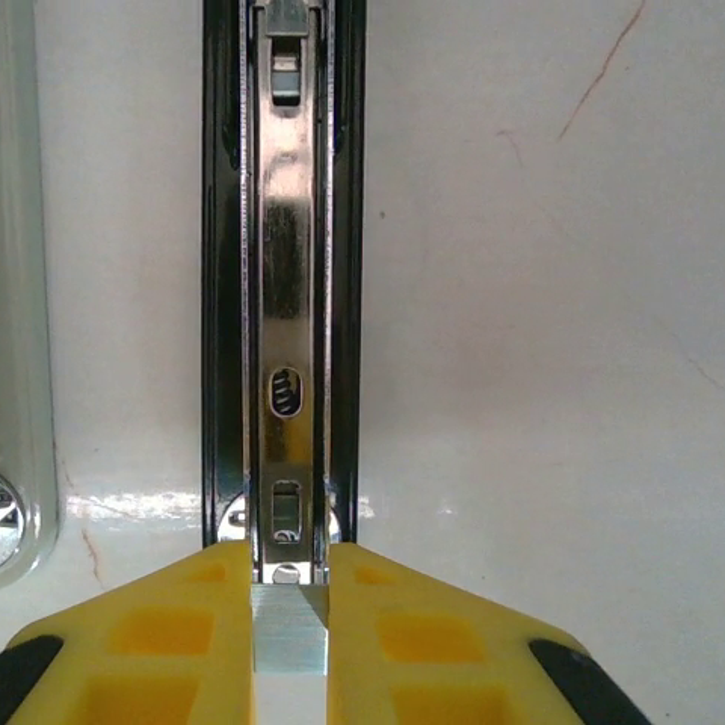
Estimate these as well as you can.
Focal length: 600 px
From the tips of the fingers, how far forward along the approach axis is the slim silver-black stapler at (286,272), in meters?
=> 0.024 m
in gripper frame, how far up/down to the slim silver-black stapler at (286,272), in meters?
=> 0.042 m up
